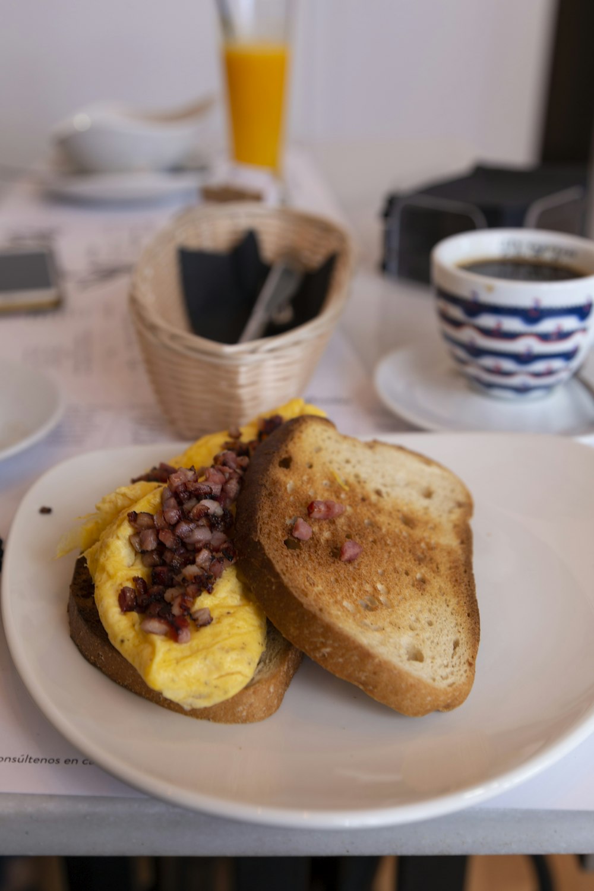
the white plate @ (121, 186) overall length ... 5.6 in
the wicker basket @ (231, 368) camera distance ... 23.7 in
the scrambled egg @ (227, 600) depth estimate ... 18.8 in
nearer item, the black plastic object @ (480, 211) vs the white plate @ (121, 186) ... the black plastic object
